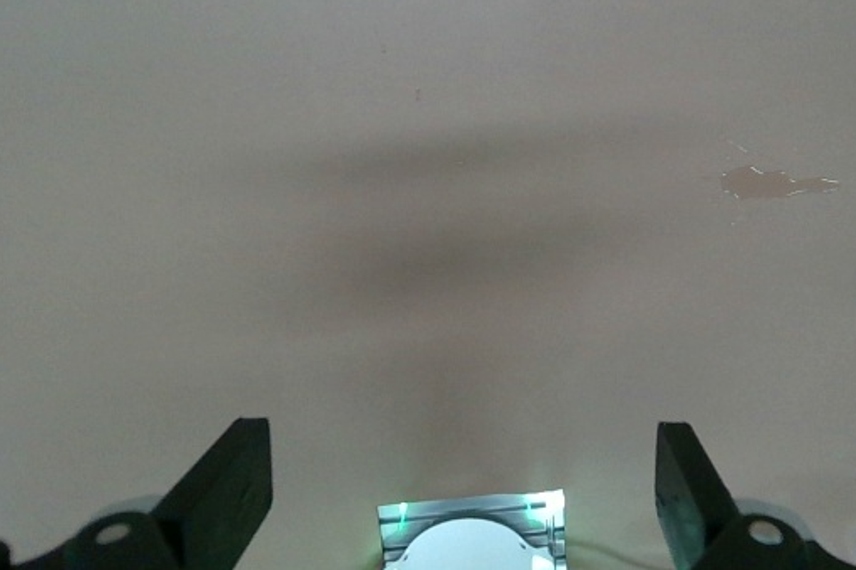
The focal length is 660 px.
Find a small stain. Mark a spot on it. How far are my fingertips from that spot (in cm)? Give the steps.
Where the fingertips would meet: pixel (466, 436), depth ≈ 16.4 cm
Small stain: pixel (747, 182), depth ≈ 59.5 cm
Forward = object depth - fingertip depth = 59.5 - 16.4 = 43.1 cm
Right of the fingertips ≈ 22.9 cm
Down from the fingertips ≈ -6.8 cm
Straight-line distance = sqrt(forward^2 + right^2 + down^2) = sqrt(43.1^2 + 22.9^2 + (-6.8)^2) = 49.3 cm
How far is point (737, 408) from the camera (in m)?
0.669
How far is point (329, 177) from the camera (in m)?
0.569
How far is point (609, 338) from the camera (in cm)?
63.4
